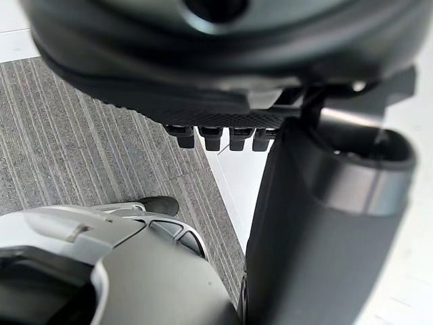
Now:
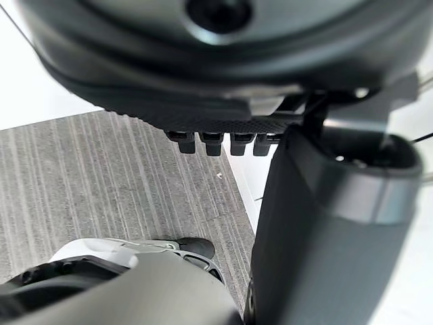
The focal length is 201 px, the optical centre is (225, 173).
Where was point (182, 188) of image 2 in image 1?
[140, 146]
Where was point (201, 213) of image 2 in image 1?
[163, 172]
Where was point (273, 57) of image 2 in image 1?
moved
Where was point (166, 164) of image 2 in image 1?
[120, 119]
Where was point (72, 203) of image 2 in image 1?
[11, 162]
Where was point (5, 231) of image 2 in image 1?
out of view
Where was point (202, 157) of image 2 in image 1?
hidden
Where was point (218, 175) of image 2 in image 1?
hidden
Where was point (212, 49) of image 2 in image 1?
moved
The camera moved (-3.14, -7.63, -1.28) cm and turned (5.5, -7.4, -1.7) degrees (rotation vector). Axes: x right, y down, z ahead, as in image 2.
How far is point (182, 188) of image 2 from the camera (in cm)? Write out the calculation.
Match in image 1: (140, 146)
Lens distortion: small
Corrected for the turn = (140, 146) rotated by (-5.5, 7.4, 1.7) degrees = (170, 164)
Parallax in y = 164 - 188 = -24 px
Pixels from centre = 164 - 173 = -9 px
Depth = (focal length · move down - pixels from centre · move ahead) / parallax = (201 · (-7.63) - (-9) · (-1.28)) / (-24) = (-1533.63 - 11.52) / (-24) = -1545.15 / (-24) = 64.4 cm
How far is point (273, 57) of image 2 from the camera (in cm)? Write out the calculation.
Match in image 1: it moved, so can't triangulate
Estimated depth ≈ 4.5 cm
